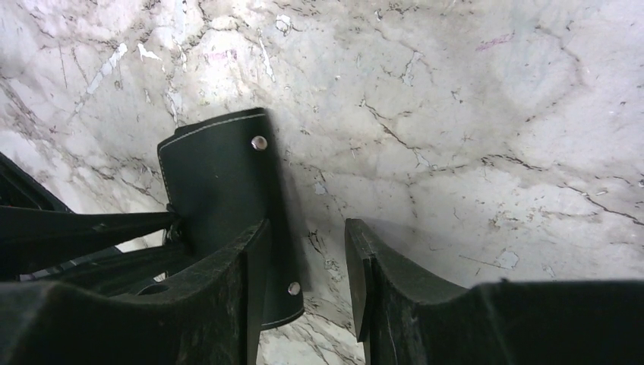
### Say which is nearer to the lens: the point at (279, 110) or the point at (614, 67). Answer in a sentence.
Pretty sure it's the point at (614, 67).

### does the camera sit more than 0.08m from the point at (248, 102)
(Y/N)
Y.

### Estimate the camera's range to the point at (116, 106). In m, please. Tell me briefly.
Approximately 0.218m.

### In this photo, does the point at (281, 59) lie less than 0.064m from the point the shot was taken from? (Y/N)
N.

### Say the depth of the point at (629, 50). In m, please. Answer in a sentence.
The camera is 0.090m from the point at (629, 50).

